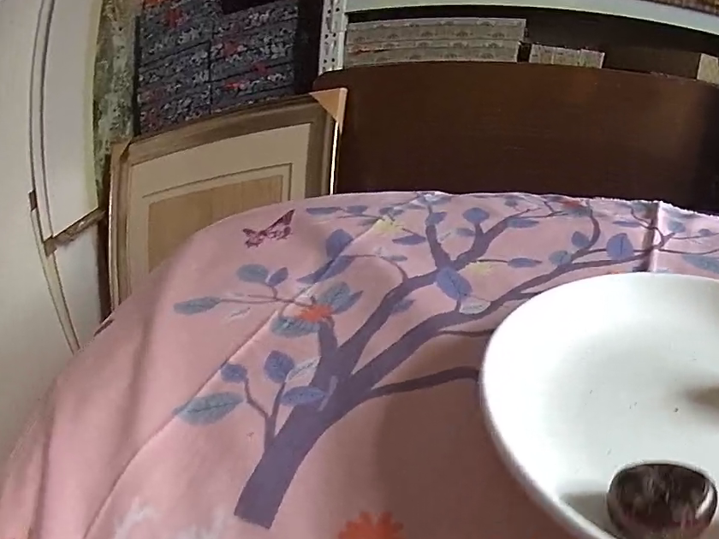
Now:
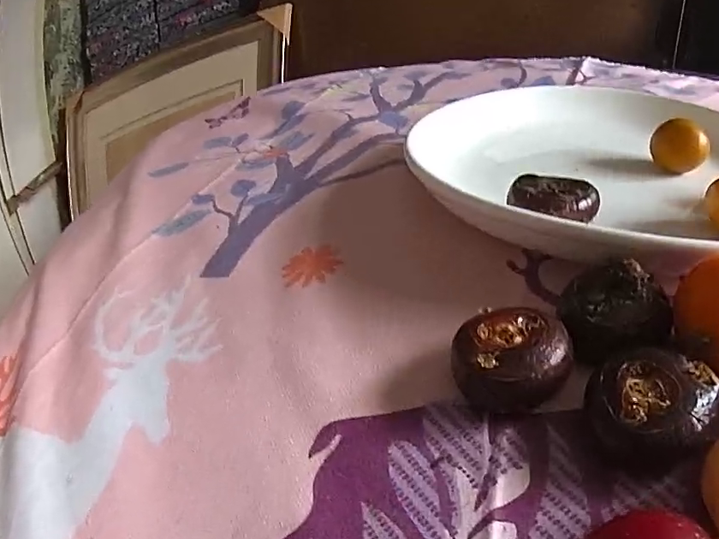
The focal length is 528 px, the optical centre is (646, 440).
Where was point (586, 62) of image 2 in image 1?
[660, 209]
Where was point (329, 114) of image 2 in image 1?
[379, 264]
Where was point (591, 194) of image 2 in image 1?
[707, 494]
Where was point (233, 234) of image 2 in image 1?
[270, 452]
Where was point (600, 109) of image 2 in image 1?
[693, 309]
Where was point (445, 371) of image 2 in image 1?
out of view
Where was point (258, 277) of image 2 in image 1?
out of view
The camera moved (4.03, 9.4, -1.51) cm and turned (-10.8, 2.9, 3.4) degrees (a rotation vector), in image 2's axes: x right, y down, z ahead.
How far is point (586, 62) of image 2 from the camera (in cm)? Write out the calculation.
Same point in image 1: (660, 209)
Lens distortion: too large to triangulate
Depth by eye ≈ 49.0 cm
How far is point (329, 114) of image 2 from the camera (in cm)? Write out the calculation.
Same point in image 1: (379, 264)
Lens distortion: too large to triangulate
Depth by eye ≈ 32.9 cm
